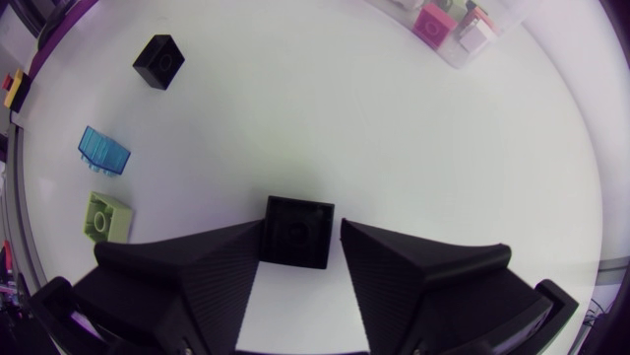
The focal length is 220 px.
Does pixel column 271, row 312 fall at a range of less than 6 cm from the camera?
no
Give me the depth of pixel column 328, row 128. Use centimetres. Digits only.
13.8
Along the viewing direction, how far away is pixel column 420, row 14? Use centimetres. Digits only.
14.3
What's the distance to pixel column 384, row 169 from the camera position? Use centimetres. Digits only.
13.3
Tell me how far into the scene pixel column 203, row 82 sits, measured from the camera. Use centimetres. Digits only.
14.4
